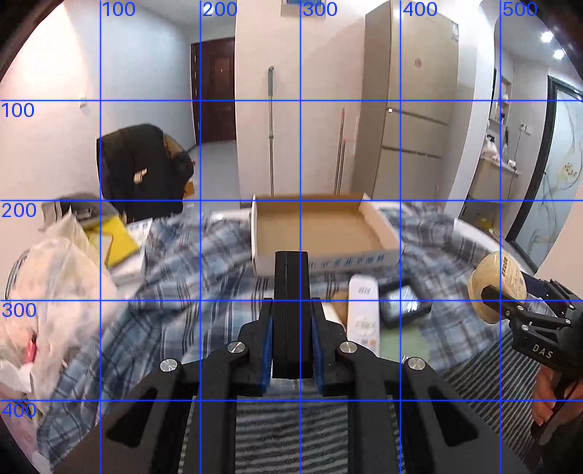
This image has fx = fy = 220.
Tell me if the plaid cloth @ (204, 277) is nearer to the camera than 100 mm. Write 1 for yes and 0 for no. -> 0
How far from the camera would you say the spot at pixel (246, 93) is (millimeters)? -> Roughly 1326 mm.
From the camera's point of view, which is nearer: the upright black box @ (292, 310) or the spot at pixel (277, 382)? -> The upright black box @ (292, 310).
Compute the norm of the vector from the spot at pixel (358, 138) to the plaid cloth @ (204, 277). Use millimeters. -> Roughly 1664 mm.
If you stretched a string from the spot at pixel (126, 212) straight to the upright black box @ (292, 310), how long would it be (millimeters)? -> Roughly 1556 mm.
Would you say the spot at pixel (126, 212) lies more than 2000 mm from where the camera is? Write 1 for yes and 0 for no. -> 0
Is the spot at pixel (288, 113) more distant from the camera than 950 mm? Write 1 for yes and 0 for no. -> 1
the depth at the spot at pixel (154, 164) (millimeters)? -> Roughly 1117 mm.
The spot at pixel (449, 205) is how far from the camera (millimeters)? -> Roughly 1545 mm.
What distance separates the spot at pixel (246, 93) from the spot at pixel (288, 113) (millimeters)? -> Roughly 351 mm.
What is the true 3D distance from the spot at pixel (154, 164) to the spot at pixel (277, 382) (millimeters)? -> Roughly 1382 mm.
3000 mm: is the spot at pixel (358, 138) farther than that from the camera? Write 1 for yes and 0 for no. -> 0
